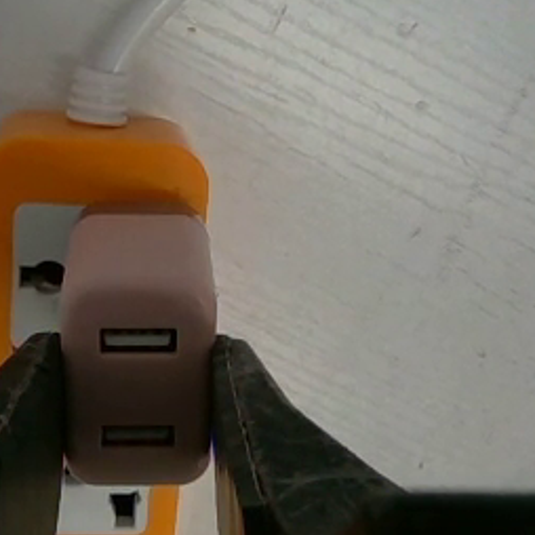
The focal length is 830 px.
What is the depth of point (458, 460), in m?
0.243
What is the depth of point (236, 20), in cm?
19.6
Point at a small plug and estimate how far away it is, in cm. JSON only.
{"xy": [137, 289], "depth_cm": 13.5}
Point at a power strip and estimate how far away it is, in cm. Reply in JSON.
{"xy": [49, 167], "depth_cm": 17.2}
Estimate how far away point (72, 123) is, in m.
0.183
